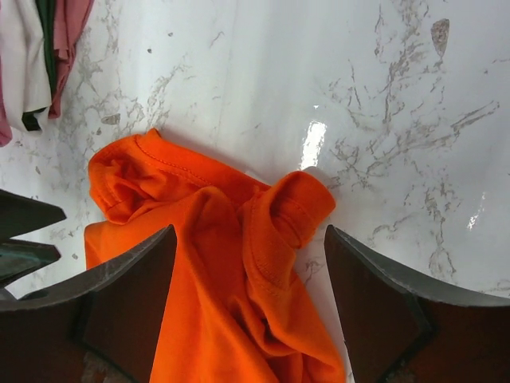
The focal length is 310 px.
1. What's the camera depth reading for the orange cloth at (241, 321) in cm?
Maybe 16 cm.
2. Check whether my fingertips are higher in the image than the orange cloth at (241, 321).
Yes.
